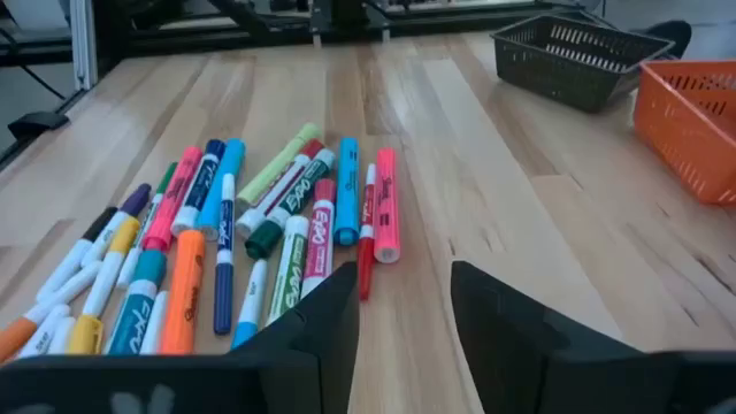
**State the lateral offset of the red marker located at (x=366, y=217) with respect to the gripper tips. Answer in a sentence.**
Laterally, the red marker located at (x=366, y=217) lies away from the gripper tips by 1.3 cm left.

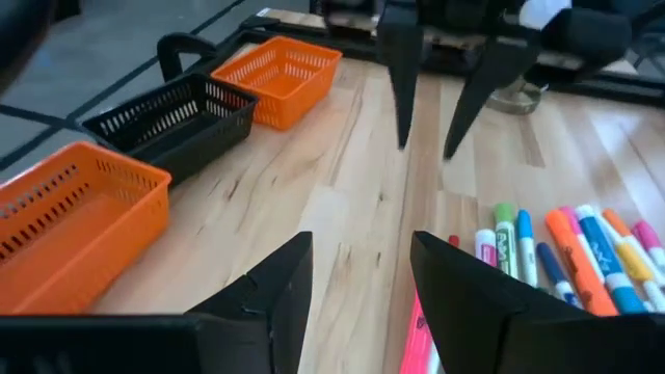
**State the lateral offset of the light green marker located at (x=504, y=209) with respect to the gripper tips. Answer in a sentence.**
Laterally, the light green marker located at (x=504, y=209) lies away from the gripper tips by 16.1 cm right.

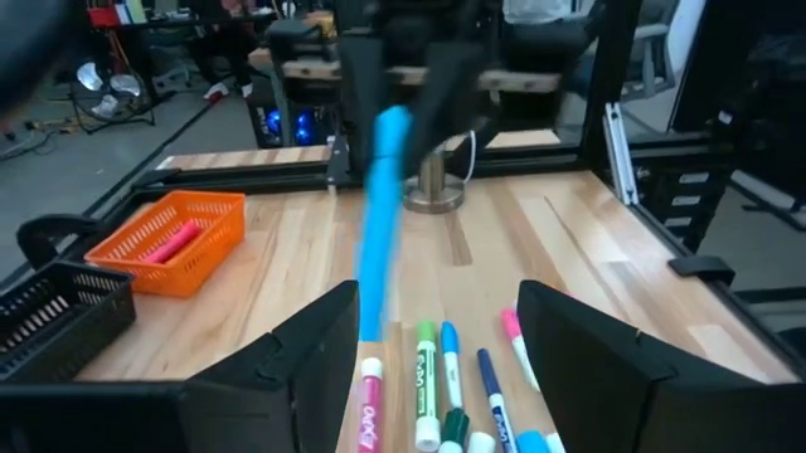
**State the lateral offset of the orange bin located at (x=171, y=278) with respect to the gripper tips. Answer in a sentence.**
Laterally, the orange bin located at (x=171, y=278) lies away from the gripper tips by 26.0 cm left.

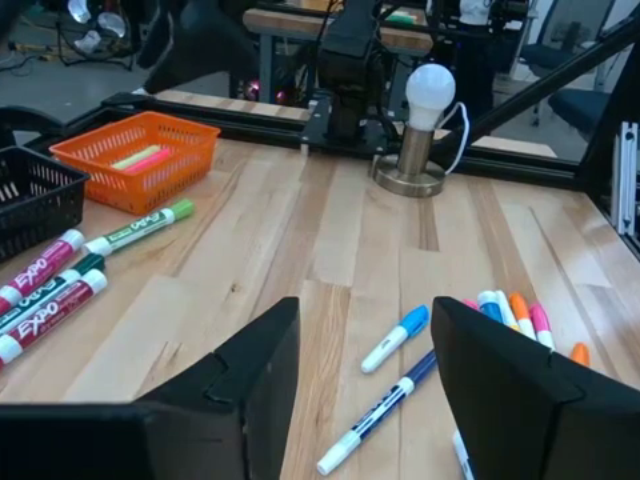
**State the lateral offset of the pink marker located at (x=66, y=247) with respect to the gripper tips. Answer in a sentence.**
Laterally, the pink marker located at (x=66, y=247) lies away from the gripper tips by 24.4 cm left.

